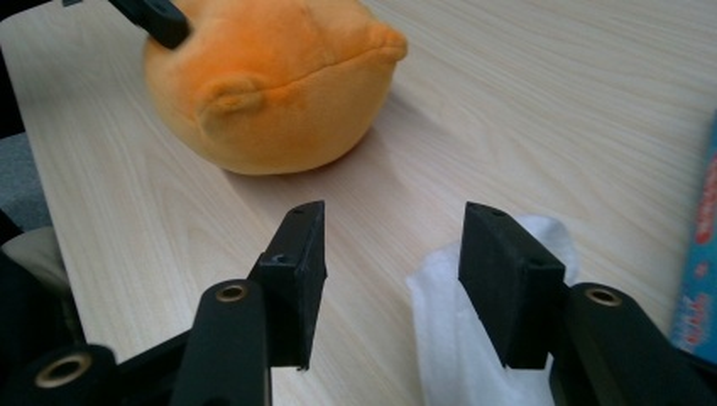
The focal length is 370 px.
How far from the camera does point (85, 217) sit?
232 millimetres

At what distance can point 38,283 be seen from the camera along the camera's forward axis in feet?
0.98

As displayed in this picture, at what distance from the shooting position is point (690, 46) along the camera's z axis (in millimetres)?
263

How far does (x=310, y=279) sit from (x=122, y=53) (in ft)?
1.26

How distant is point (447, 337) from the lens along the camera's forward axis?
14.5 cm

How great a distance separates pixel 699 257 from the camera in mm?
154

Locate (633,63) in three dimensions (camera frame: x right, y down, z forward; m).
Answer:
(0.195, -0.099, 0.259)

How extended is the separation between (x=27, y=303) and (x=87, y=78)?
198 millimetres

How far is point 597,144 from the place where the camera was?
0.22 m

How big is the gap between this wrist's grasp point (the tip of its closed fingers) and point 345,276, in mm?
82

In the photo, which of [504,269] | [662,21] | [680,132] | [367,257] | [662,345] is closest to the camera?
[662,345]

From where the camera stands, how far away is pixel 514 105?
9.72 inches

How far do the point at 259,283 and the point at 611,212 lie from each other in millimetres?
194

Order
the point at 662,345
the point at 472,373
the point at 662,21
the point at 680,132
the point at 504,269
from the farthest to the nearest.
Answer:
the point at 662,21
the point at 680,132
the point at 472,373
the point at 504,269
the point at 662,345

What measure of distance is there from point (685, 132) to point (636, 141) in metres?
0.03

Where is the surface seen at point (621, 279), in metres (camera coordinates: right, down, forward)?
(0.123, 0.036, 0.170)

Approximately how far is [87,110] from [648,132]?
16.12 inches

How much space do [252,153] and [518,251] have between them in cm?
13.9

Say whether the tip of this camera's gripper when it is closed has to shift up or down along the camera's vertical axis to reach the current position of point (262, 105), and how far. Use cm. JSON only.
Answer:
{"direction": "up", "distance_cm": 5.0}

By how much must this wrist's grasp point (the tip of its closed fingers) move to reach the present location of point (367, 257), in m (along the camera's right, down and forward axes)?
(-0.004, 0.022, 0.080)

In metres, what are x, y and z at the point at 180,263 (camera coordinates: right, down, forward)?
(-0.099, 0.034, 0.204)

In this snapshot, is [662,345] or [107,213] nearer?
[662,345]

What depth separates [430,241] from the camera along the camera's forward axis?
0.636 feet

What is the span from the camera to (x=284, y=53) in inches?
6.42

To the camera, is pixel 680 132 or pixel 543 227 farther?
pixel 680 132

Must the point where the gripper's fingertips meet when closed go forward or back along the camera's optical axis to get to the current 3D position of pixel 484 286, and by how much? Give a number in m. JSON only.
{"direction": "back", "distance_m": 0.024}

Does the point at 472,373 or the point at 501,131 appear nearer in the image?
the point at 472,373
